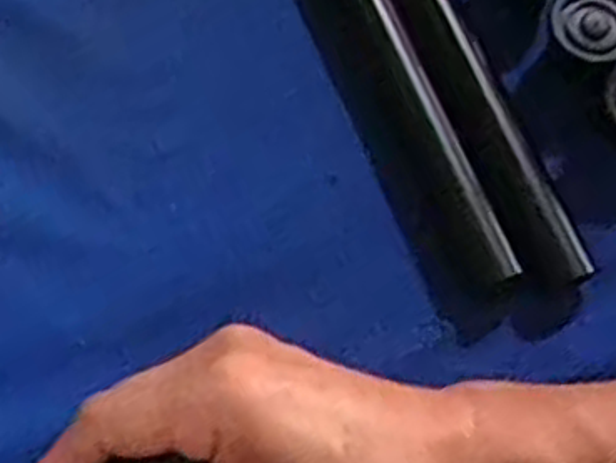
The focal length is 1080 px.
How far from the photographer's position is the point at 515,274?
414 mm

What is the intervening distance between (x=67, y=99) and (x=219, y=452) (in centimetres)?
18.5

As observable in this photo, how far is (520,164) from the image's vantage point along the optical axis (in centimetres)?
42.2

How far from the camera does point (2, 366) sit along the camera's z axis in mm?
422

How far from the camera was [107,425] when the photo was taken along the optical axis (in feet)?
1.124

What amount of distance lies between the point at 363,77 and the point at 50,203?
0.138 metres

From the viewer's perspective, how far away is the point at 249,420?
33.3 centimetres

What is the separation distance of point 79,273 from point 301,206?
3.66 inches

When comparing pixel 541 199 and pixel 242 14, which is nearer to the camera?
pixel 541 199

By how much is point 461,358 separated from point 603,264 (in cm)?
6.7

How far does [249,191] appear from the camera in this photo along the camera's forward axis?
0.443 metres

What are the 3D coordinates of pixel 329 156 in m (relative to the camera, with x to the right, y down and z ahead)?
(0.009, -0.031, 0.444)

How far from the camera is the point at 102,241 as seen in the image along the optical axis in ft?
1.433

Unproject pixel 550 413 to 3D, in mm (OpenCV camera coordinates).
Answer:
(79, 59, 358)

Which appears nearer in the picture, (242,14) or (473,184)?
(473,184)

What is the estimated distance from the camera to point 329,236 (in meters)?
0.438

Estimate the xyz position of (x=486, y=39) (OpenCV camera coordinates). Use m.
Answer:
(0.072, -0.077, 0.432)

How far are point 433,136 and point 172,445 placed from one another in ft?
0.542

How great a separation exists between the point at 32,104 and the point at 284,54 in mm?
109

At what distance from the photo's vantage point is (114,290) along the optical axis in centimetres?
43.2
